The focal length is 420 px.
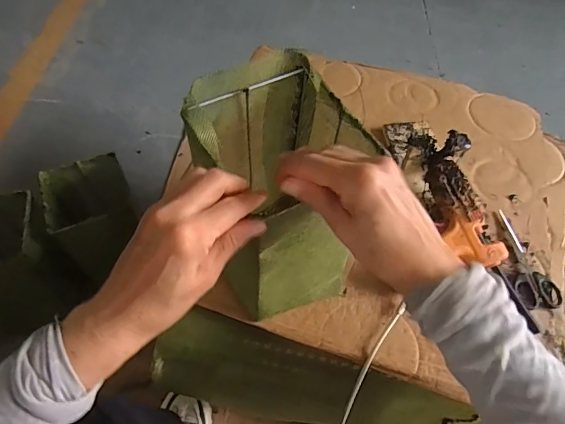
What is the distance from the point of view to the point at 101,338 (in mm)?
270

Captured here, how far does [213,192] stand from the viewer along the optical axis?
29.1 centimetres

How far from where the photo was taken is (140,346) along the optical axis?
0.285 meters

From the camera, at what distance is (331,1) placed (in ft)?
5.212

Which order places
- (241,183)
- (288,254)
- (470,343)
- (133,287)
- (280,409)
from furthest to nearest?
(280,409) → (288,254) → (241,183) → (133,287) → (470,343)

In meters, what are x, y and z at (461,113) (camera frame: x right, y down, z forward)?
(0.324, -0.179, 0.757)

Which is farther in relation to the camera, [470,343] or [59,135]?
[59,135]

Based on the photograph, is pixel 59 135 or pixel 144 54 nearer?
pixel 59 135

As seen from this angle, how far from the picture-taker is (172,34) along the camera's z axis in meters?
1.432

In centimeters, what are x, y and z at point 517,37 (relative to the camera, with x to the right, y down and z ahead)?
(86.8, -64.6, 155.1)

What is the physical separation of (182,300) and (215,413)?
579 mm

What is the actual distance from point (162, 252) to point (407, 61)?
1.390 meters

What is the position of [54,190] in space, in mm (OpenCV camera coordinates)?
(-418, -39, 769)

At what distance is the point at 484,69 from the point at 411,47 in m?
0.255

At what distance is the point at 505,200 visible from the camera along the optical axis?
65.0 centimetres

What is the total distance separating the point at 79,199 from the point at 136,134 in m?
0.426

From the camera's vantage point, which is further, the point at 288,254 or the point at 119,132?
the point at 119,132

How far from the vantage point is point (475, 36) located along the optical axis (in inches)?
60.19

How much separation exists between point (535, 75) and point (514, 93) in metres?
0.160

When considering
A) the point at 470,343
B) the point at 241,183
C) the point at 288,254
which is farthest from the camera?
the point at 288,254

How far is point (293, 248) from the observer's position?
0.403m

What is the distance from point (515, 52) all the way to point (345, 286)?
54.23 inches

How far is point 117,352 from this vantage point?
27.5 centimetres
